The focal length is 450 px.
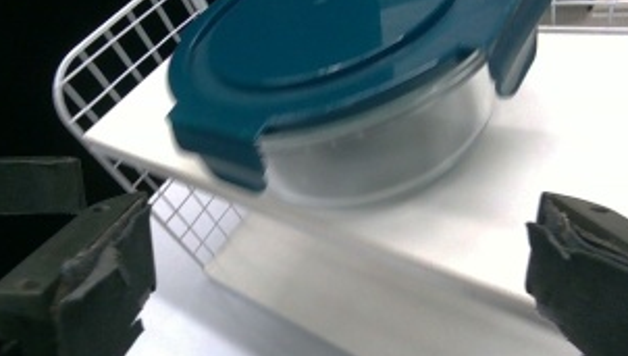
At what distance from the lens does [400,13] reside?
167mm

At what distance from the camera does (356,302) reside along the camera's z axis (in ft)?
1.236

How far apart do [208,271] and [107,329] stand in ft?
1.296

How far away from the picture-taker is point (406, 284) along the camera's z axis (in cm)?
37.4

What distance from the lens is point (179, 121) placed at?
174 millimetres

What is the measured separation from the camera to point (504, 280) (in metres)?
0.154

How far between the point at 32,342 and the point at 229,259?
15.86 inches

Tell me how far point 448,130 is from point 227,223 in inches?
14.85

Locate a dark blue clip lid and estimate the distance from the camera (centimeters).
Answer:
(339, 34), 17.2 centimeters

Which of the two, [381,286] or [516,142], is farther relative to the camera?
[381,286]

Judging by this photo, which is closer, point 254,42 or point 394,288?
point 254,42

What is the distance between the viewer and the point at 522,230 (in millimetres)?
166

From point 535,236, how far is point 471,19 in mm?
88

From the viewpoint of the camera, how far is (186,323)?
0.438 metres

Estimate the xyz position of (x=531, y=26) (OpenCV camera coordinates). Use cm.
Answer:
(7.5, -5.3, 16.0)

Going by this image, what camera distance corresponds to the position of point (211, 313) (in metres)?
0.437

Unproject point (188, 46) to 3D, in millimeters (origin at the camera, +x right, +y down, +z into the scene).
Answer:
(-59, -61, 210)

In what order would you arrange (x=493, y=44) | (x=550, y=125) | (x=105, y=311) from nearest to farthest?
(x=105, y=311), (x=493, y=44), (x=550, y=125)
